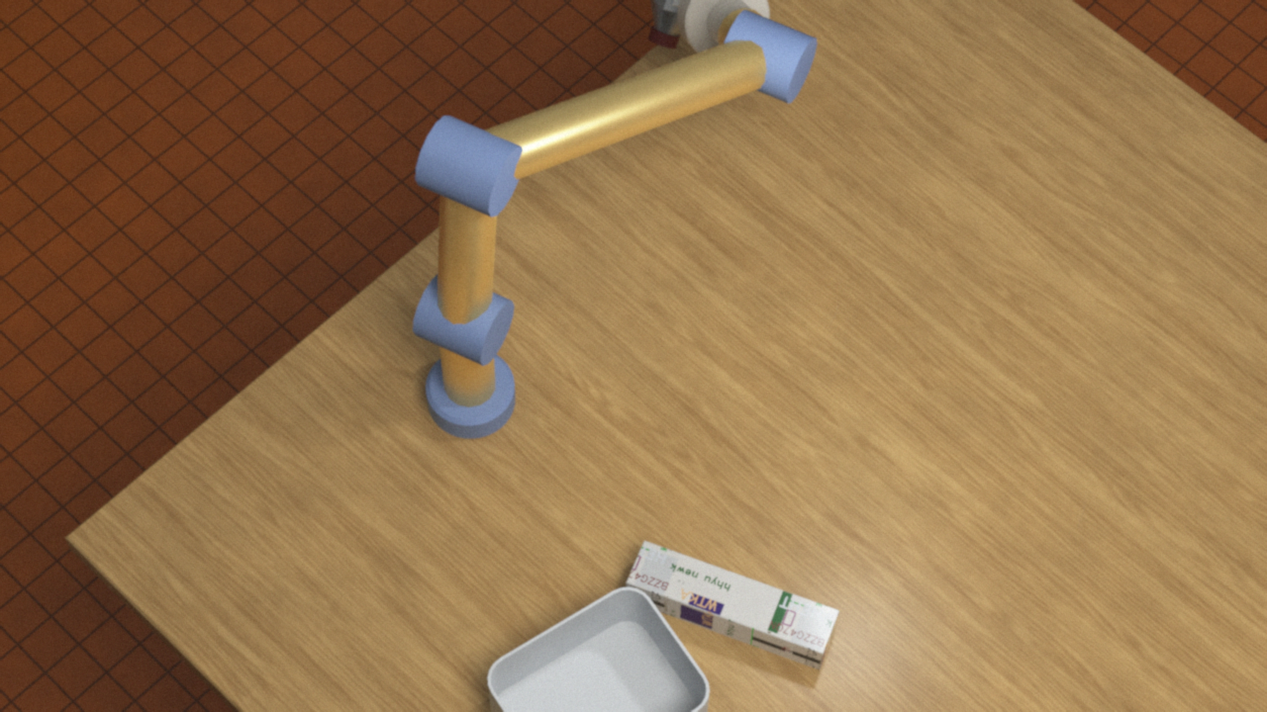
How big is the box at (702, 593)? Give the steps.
Real size ≈ 19.1 cm
Opposite edges: (633, 568), (831, 641)
Size in pixels = √((831 − 633)² + (641 − 568)²) = 211 px
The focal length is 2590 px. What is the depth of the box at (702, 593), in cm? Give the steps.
Depth = focal length × real size / size in pixels = 2590 × 19.1 / 211 = 234.5 cm
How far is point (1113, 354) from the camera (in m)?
2.52
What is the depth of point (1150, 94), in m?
2.67
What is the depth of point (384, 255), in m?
3.58
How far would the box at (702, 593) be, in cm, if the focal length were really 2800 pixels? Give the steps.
Depth = focal length × real size / size in pixels = 2800 × 19.1 / 211 = 253.5 cm
